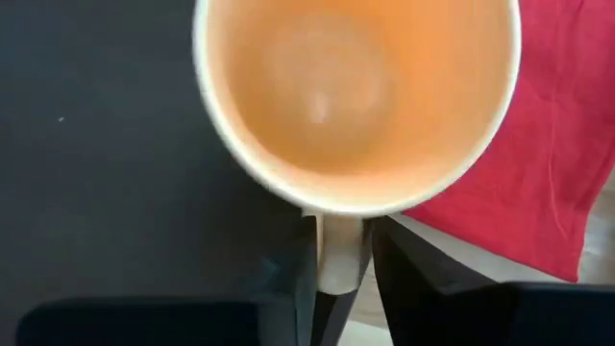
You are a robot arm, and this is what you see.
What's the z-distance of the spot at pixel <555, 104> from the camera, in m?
It's about 0.182 meters away.
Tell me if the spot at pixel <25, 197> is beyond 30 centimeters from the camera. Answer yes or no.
no
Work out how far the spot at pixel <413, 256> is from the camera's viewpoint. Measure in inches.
Approximately 2.8 inches.
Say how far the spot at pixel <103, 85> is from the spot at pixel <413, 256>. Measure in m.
About 0.162 meters, straight-line.
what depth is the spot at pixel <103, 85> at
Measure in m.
Somewhere near 0.151 meters.
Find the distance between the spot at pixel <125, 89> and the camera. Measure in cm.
It's roughly 15.3 centimeters from the lens.
